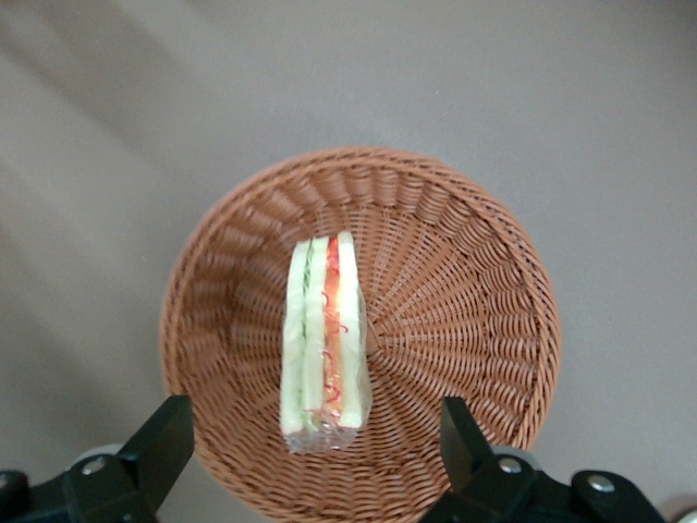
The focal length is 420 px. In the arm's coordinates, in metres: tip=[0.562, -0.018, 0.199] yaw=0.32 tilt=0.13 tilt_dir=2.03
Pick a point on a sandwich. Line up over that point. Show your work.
Sandwich: at (321, 338)
Spot straight below the gripper: (333, 347)
Gap right in the image: about -0.008 m
Gap up in the image: about 0.005 m
Image right, in the arm's axes = (cos(yaw), sin(yaw)) = (cos(0.32), sin(0.32)) = (0.949, 0.315)
Image up, in the arm's axes = (-sin(yaw), cos(yaw)) = (-0.315, 0.949)
Move = gap right * image right + gap up * image up = -0.008 * (0.949, 0.315) + 0.005 * (-0.315, 0.949) = (-0.009, 0.002) m
Goal = tip + move = (0.562, -0.018) + (-0.009, 0.002) = (0.553, -0.016) m
Distance to move = sqrt((-0.009)^2 + 0.002^2) = 0.009 m
Lined up to begin with (within 0.02 m)? 0.009 < 0.02, so yes
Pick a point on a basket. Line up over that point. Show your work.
Basket: at (459, 293)
Spot straight below the gripper: (333, 347)
Gap right in the image: about 0.097 m
Gap up in the image: about 0.023 m
Image right, in the arm's axes = (cos(yaw), sin(yaw)) = (cos(0.32), sin(0.32)) = (0.949, 0.315)
Image up, in the arm's axes = (-sin(yaw), cos(yaw)) = (-0.315, 0.949)
Move = gap right * image right + gap up * image up = 0.097 * (0.949, 0.315) + 0.023 * (-0.315, 0.949) = (0.085, 0.052) m
Goal = tip + move = (0.562, -0.018) + (0.085, 0.052) = (0.647, 0.034) m
Distance to move = sqrt(0.085^2 + 0.052^2) = 0.100 m
Lined up to begin with (within 0.02 m)? 0.100 >= 0.02, so no
